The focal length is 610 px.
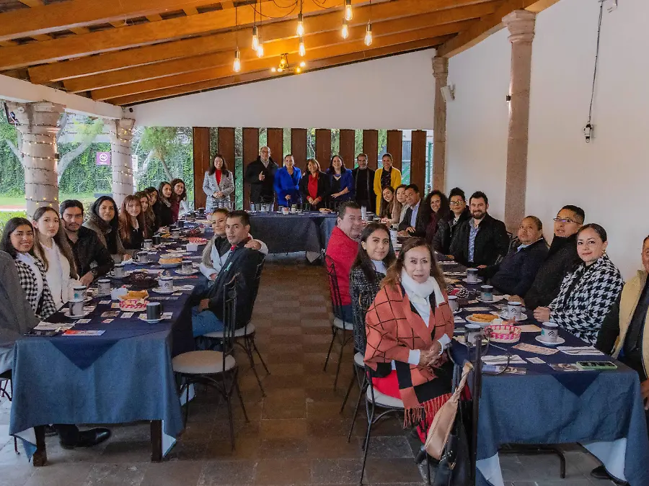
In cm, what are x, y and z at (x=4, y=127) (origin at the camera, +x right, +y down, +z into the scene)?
(-799, -288, 1522)

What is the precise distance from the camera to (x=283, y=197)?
11.2 m

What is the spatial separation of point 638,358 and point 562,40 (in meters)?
4.74

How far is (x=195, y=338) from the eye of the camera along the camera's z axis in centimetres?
462

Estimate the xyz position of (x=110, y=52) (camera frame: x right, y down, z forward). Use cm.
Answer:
(-272, -243, 774)

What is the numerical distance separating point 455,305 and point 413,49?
9.79 metres

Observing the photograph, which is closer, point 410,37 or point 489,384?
point 489,384

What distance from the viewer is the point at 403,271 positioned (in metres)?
3.31

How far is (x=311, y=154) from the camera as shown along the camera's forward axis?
13.4 meters

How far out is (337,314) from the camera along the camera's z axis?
4.83 m

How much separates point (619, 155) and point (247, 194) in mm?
9204

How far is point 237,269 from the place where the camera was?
4.40 metres

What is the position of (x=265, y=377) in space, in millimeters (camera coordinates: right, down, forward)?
(-462, 1061, 4777)

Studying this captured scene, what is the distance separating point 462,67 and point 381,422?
28.8ft

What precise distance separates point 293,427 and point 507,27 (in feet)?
21.8

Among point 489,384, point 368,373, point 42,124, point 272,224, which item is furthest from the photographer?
point 272,224

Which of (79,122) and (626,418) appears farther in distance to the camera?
(79,122)

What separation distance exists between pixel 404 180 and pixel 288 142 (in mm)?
2888

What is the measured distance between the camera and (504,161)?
8755 millimetres

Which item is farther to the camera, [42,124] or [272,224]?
[272,224]

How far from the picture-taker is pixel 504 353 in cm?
301

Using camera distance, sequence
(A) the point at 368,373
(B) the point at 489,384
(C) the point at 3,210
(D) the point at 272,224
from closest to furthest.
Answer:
(B) the point at 489,384
(A) the point at 368,373
(D) the point at 272,224
(C) the point at 3,210

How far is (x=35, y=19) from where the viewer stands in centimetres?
550
